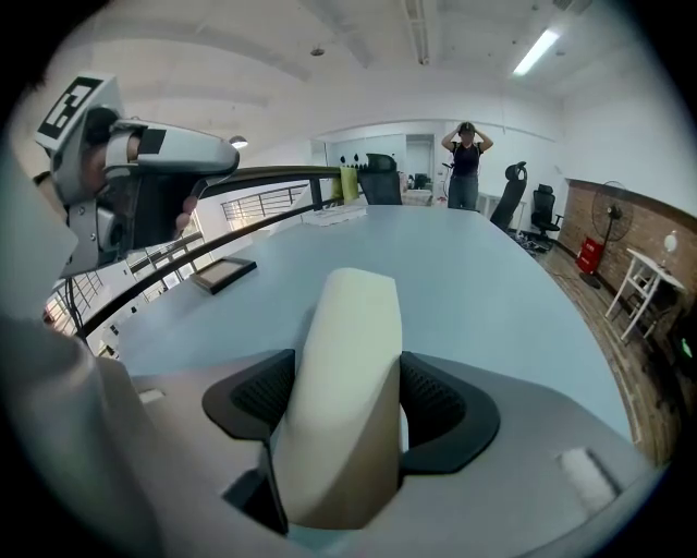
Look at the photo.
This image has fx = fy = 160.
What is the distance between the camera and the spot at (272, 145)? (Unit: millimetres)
Roughly 3707mm from the viewpoint.
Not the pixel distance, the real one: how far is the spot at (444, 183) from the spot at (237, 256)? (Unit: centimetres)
It's about 448.0cm.
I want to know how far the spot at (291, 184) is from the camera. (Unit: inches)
Looks like 170.5in.
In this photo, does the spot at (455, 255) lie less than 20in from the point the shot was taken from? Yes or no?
yes
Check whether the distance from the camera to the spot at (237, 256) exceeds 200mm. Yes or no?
yes
